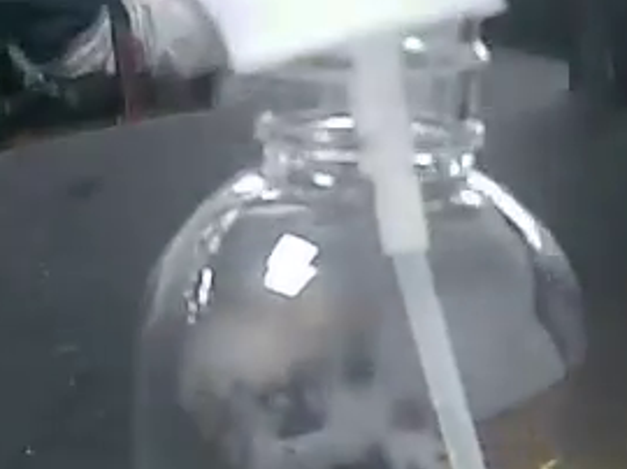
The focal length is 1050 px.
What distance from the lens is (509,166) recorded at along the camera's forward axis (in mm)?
410

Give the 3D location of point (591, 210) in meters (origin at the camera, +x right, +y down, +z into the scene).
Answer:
(0.097, -0.008, 0.368)

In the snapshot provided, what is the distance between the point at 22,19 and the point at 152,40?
0.215 m

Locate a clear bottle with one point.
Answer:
[354,356]

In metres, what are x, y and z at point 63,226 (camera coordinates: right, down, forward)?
(-0.081, -0.002, 0.345)

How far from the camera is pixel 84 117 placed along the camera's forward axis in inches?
69.67

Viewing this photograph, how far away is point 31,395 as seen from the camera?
0.249 m

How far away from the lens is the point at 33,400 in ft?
0.813

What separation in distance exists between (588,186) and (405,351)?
31.8 centimetres

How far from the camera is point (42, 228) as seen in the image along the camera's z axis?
34.3 cm

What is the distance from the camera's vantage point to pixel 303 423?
91 millimetres

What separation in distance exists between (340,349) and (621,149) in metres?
0.368

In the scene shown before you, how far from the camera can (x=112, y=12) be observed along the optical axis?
5.674 feet

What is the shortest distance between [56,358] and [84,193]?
118mm

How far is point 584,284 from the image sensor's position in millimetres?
312
